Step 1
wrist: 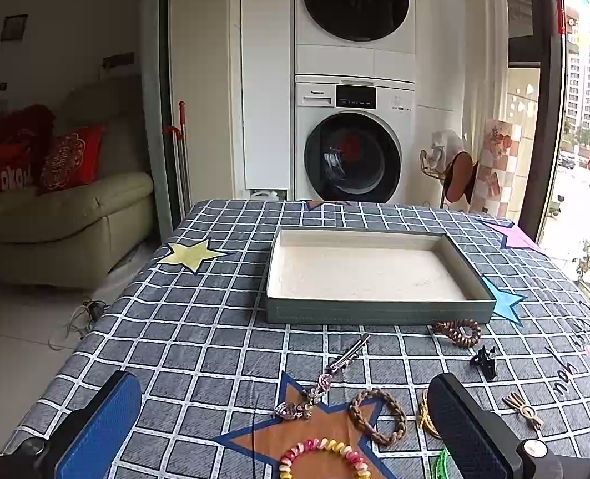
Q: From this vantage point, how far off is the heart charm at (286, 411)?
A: It's roughly 27.3 centimeters from the lens.
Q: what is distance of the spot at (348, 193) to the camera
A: The spot at (348, 193) sits about 166.5 centimeters away.
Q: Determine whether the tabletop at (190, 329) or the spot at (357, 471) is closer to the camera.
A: The spot at (357, 471) is nearer.
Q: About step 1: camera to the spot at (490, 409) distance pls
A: Close to 26.3 centimeters.
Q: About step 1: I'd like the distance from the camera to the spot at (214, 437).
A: I'd say 24.7 centimeters.
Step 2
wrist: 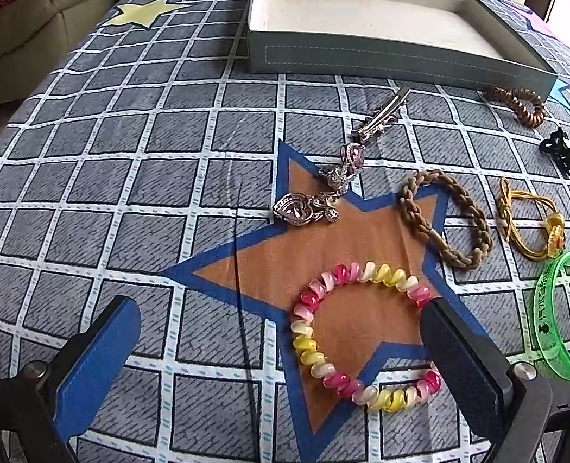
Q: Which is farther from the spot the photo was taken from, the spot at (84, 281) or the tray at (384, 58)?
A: That would be the tray at (384, 58).
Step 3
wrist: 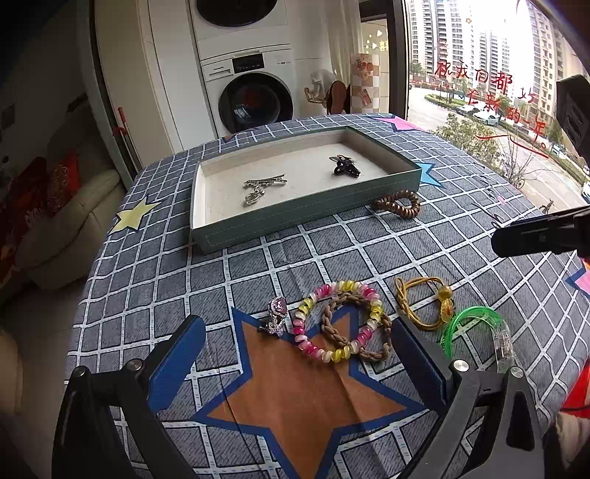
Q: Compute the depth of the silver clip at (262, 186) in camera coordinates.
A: 31.1 centimeters from the camera.
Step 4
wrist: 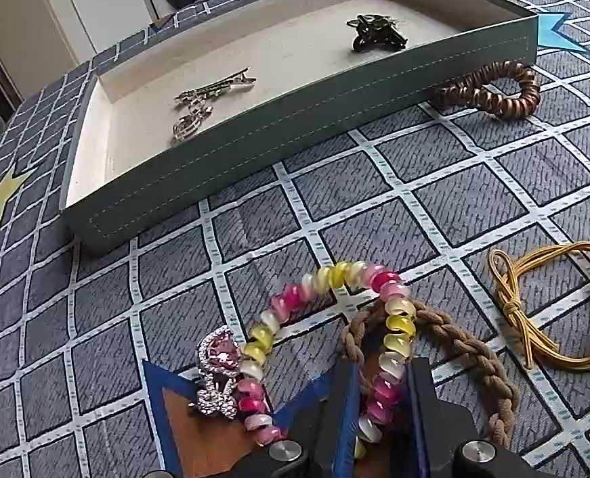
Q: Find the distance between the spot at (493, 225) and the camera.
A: It's 15.3 centimeters away.
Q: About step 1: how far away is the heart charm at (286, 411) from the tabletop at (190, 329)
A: Around 16.2 centimeters.
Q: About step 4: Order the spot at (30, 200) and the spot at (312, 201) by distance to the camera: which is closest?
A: It looks like the spot at (312, 201) is nearer.
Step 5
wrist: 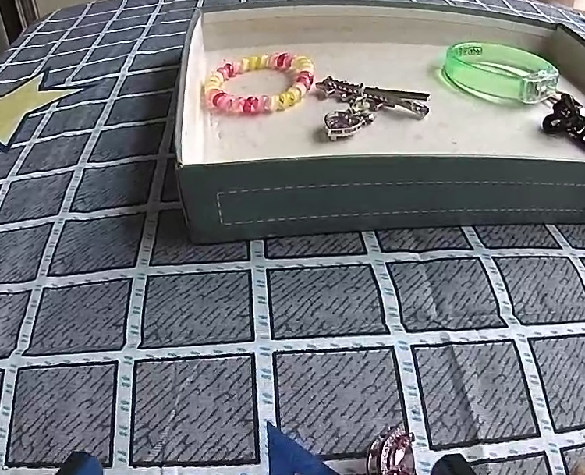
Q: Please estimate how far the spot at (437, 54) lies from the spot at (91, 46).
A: approx 27.9 centimeters
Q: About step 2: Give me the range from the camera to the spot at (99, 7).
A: It's roughly 93.7 centimeters from the lens.
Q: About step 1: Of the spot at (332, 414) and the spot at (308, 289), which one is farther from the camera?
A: The spot at (308, 289) is more distant.
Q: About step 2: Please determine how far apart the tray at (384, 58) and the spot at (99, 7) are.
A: Close to 129.8 centimeters.
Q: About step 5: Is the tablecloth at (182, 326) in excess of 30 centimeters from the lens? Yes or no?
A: no
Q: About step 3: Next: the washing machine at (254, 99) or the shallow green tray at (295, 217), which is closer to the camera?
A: The shallow green tray sits closer.
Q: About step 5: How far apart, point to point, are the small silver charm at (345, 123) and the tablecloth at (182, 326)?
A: Close to 13.2 centimeters.
